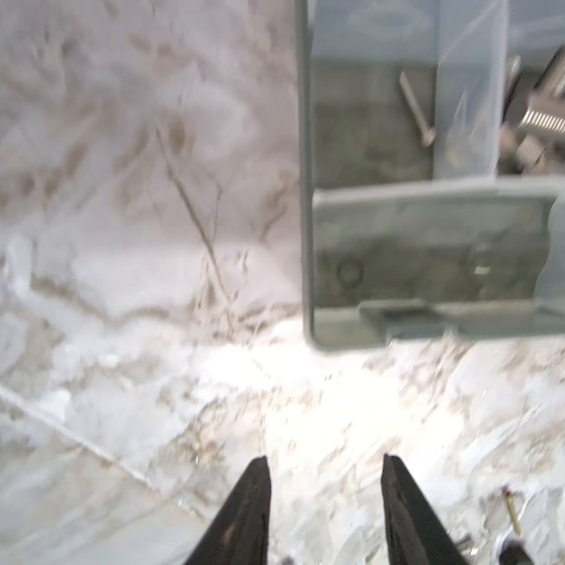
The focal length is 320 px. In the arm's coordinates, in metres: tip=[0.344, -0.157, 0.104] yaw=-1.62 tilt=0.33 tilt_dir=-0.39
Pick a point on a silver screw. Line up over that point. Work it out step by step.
Silver screw: pixel (427, 132)
Going straight down, the gripper lands at: (307, 360)
Offset right in the image ≈ 0.063 m
Offset up in the image ≈ 0.119 m
Image right, in the arm's axes = (cos(yaw), sin(yaw)) = (cos(-1.62), sin(-1.62)) = (-0.049, -0.999)
Image up, in the arm's axes = (-sin(yaw), cos(yaw)) = (0.999, -0.049)
Move = offset right × image right + offset up × image up = 0.063 × (-0.049, -0.999) + 0.119 × (0.999, -0.049) = (0.116, -0.069) m
Target = tip + move = (0.344, -0.157) + (0.116, -0.069) = (0.460, -0.226) m
Distance to move = √(0.116² + (-0.069)²) = 0.135 m
Already lined up (within 0.02 m)? 0.135 ≥ 0.02, so no
